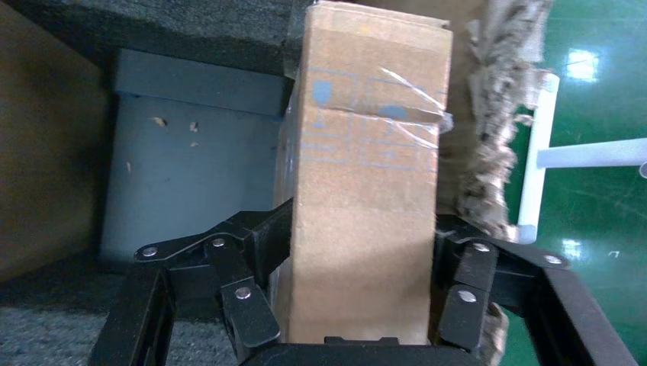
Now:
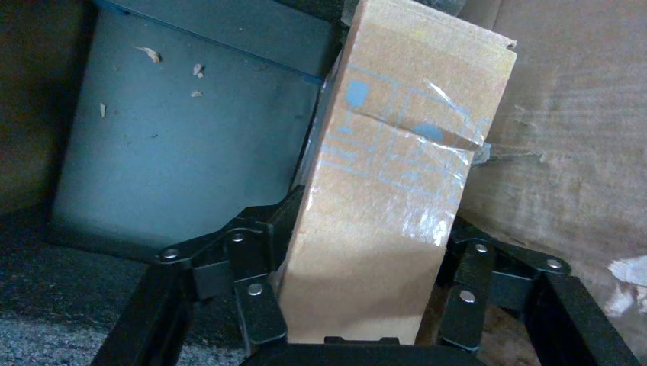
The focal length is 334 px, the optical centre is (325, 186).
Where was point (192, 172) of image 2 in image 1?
[199, 203]
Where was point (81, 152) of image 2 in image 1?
[116, 200]
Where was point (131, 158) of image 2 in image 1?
[153, 199]
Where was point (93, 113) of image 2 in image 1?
[122, 170]
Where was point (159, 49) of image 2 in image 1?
[164, 116]
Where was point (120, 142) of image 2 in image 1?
[143, 189]
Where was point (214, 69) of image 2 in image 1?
[205, 124]
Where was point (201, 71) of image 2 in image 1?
[196, 127]
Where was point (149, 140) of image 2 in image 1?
[165, 184]
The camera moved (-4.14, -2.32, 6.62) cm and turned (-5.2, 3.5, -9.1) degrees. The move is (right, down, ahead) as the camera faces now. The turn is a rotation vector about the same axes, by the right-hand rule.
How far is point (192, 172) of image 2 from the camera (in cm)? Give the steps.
Match in image 1: (199, 203)
Lens distortion: small
With the camera's turn undone = (199, 203) rotated by (5.2, -3.5, 9.1) degrees = (176, 150)
Disparity in y = 150 - 172 = -22 px
Pixels from centre = 150 - 186 = -36 px
Depth = (focal length * move down - pixels from centre * move ahead) / disparity = (334 * (-2.32) - (-36) * 6.62) / (-22) = (-774.88 - (-238.32)) / (-22) = -536.56 / (-22) = 24.4 cm
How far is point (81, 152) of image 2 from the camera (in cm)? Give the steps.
Match in image 1: (116, 200)
Lens distortion: small
With the camera's turn undone = (116, 200) rotated by (5.2, -3.5, 9.1) degrees = (88, 133)
Disparity in y = 133 - 152 = -19 px
Pixels from centre = 133 - 186 = -53 px
Depth = (focal length * move down - pixels from centre * move ahead) / disparity = (334 * (-2.32) - (-53) * 6.62) / (-19) = (-774.88 - (-350.86)) / (-19) = -424.02 / (-19) = 22.3 cm
